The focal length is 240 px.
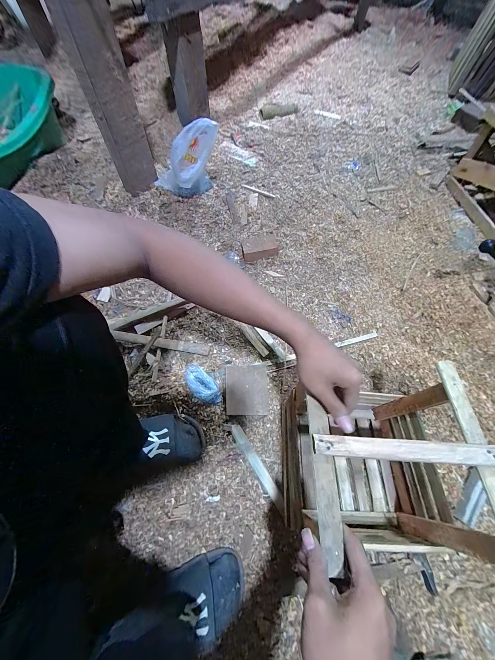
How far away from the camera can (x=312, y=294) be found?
2.367 feet

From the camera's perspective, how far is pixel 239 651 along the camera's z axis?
0.412m

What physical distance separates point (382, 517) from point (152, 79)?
1.745m

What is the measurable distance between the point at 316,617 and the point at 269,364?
0.453 m

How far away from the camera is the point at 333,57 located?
1258mm

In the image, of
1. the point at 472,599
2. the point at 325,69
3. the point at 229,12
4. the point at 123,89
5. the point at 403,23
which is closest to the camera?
the point at 472,599

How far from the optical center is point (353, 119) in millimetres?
1101

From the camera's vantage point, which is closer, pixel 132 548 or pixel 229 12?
pixel 132 548

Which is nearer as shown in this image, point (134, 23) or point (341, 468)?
point (341, 468)

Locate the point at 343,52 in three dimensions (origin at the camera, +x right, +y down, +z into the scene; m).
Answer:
(0.522, -1.514, 1.281)

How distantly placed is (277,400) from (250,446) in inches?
4.98

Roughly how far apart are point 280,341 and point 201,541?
18.86 inches

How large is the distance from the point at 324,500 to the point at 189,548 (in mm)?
374

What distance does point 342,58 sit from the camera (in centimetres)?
125.6

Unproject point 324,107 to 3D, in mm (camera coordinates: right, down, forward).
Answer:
(369, -1064, 1125)

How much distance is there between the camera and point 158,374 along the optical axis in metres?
0.614

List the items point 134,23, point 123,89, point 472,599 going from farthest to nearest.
point 134,23 → point 123,89 → point 472,599

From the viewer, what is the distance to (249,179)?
3.112ft

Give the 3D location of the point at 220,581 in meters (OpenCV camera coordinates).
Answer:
(-0.049, 0.463, 0.432)

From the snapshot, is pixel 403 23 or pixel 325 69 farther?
pixel 403 23

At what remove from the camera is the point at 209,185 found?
91.2 centimetres

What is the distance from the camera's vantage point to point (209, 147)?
793mm

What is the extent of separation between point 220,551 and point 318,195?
3.622ft
